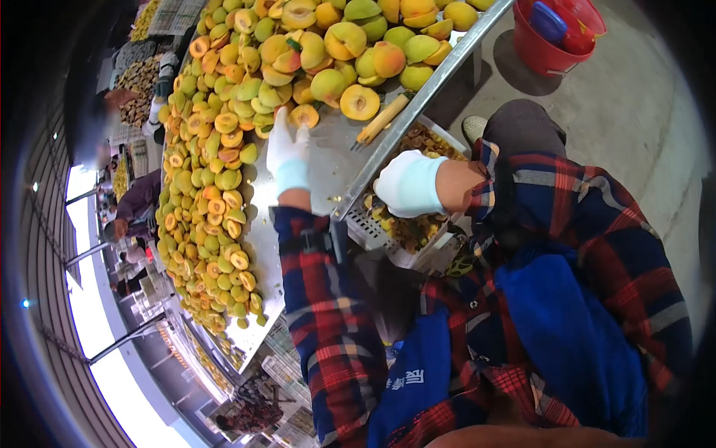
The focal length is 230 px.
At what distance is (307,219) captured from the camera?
33.7 centimetres

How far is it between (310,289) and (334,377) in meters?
0.125

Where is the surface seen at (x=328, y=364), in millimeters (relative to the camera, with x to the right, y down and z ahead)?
(-47, 158, 233)

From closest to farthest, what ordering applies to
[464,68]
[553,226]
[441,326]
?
[553,226] < [441,326] < [464,68]

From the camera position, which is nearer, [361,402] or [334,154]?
[361,402]

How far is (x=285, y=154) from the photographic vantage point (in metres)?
0.340

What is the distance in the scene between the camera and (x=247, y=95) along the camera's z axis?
0.353 m

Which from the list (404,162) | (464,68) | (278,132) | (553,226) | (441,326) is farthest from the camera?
(464,68)

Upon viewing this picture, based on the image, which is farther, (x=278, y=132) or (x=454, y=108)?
(x=454, y=108)

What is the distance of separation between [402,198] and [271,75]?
0.998 feet

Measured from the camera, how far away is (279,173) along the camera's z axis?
1.160 ft

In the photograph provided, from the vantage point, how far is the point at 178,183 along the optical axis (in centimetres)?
58.9

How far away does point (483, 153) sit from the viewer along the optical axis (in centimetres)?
19.2

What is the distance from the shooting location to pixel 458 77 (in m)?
0.586

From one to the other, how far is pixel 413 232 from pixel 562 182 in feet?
1.631

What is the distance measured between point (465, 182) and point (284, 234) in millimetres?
265

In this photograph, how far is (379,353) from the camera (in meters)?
0.291

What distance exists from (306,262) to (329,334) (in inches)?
4.23

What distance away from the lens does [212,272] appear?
0.679 metres

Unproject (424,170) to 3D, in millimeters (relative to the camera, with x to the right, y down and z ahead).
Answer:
(64, -68, 252)

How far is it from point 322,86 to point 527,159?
31.9cm

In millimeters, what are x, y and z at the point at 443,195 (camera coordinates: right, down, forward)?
(81, -37, 235)
